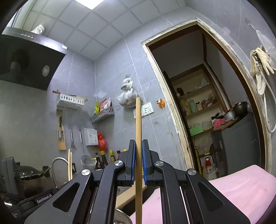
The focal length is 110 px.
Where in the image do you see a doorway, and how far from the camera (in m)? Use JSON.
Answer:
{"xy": [207, 103], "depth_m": 1.676}

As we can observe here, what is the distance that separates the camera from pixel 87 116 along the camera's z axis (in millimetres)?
1011

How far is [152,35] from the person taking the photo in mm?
912

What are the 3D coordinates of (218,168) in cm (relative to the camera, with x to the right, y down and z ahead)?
(118.5, 78.3, 104.7)

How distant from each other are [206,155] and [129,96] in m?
1.622

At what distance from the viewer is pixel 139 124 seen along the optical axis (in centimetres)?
12.6

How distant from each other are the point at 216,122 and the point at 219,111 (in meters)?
0.379

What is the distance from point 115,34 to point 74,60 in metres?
0.625

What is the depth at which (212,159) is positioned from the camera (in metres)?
1.224

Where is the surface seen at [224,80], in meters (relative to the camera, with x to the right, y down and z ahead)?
(1.345, -0.522, 1.147)

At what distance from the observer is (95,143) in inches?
35.16

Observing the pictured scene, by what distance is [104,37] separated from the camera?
1060mm

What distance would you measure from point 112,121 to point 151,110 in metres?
0.420

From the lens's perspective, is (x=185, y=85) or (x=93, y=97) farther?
(x=185, y=85)

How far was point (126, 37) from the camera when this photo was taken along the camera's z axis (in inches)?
43.84

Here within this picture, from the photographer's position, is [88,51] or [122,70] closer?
[122,70]

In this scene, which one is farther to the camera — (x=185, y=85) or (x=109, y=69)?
(x=185, y=85)

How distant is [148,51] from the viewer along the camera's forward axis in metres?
0.921

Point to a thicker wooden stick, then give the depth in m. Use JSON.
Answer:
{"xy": [138, 124], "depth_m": 0.126}
